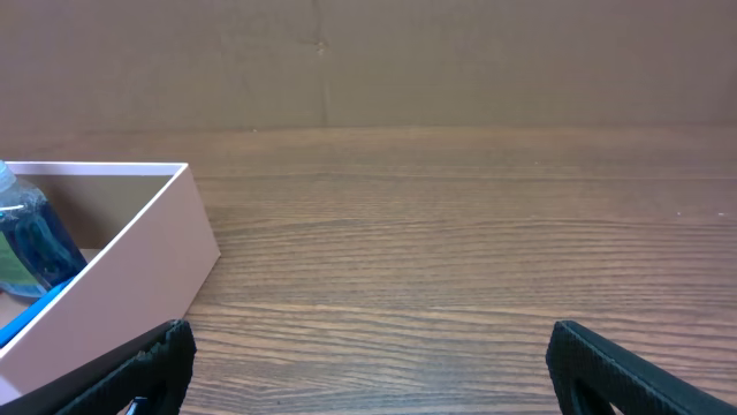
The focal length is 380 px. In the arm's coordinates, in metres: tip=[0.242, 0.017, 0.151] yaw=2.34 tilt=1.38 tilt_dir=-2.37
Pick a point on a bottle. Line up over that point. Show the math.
Bottle: pixel (42, 259)
Where the gripper would land: below the image
Gap right in the image: about -0.263 m
Gap up in the image: about 0.157 m
Image right, in the arm's axes = (cos(yaw), sin(yaw)) = (cos(2.34), sin(2.34)) = (-0.696, 0.718)
Image up, in the arm's axes = (-sin(yaw), cos(yaw)) = (-0.718, -0.696)
Move = gap right * image right + gap up * image up = -0.263 * (-0.696, 0.718) + 0.157 * (-0.718, -0.696) = (0.070, -0.298) m
New position = tip + move = (0.242, 0.017) + (0.070, -0.298) = (0.312, -0.281) m
Distance to move = sqrt(0.070^2 + (-0.298)^2) = 0.306 m
Already lined up (within 0.02 m)? 0.306 >= 0.02, so no
